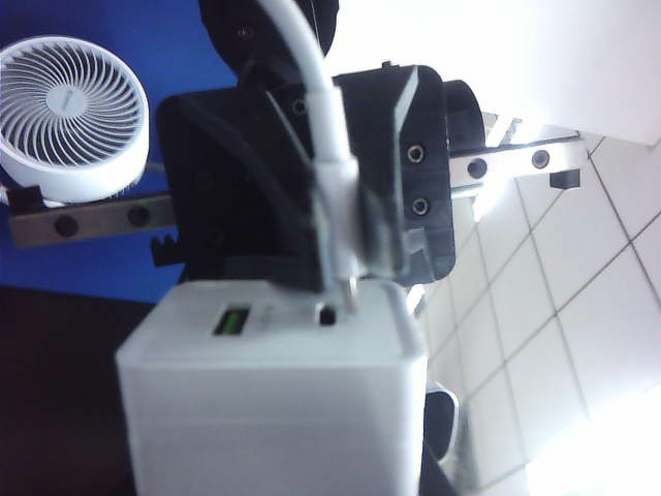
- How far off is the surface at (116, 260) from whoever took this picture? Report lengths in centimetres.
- 77.1 cm.
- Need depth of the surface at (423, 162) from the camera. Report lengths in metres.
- 0.163 m.
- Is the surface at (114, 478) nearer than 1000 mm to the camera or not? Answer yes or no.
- Yes.
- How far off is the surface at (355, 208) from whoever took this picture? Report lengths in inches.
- 3.5 in.
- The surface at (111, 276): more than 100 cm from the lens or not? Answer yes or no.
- No.
